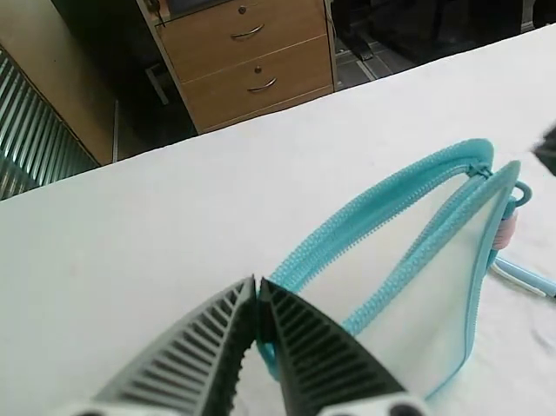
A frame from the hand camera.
Of point (355, 365) and point (111, 17), the one in front from the camera's view is point (355, 365).
Point (552, 352) and point (35, 359) sit about 525 millimeters from each other.
The range from the camera to point (552, 352) is 328 millimeters.
Taking depth into account, point (355, 365) and point (111, 17) are 2622 millimeters apart.
For point (376, 67) versus point (35, 359), the deeper object is point (376, 67).
From the lens, point (440, 86) is about 592 millimeters away.
